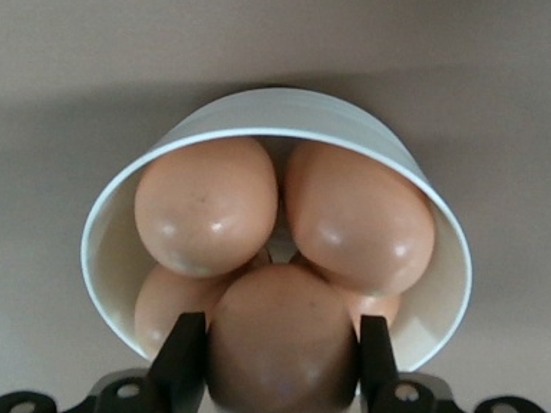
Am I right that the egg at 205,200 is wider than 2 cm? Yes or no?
Yes
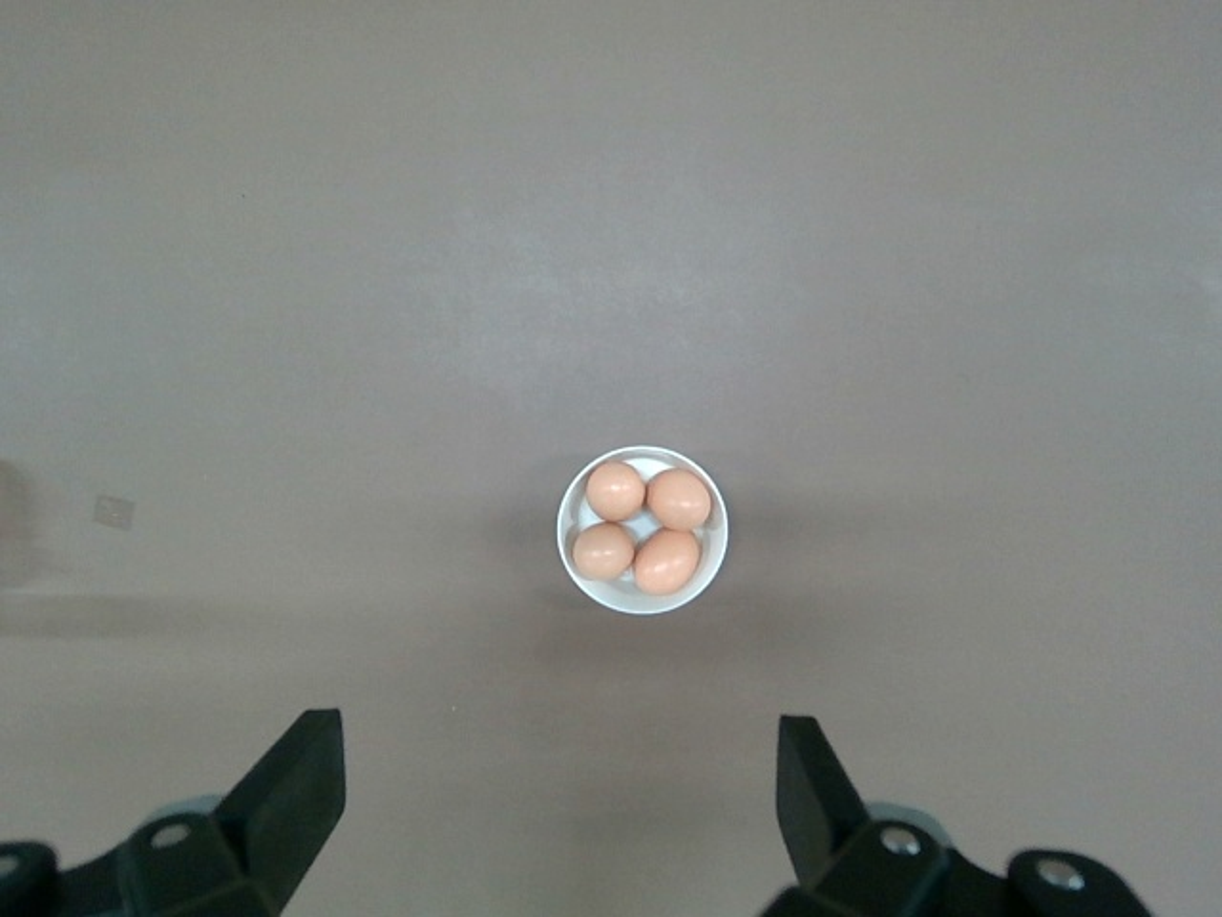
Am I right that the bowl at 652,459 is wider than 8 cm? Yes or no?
Yes
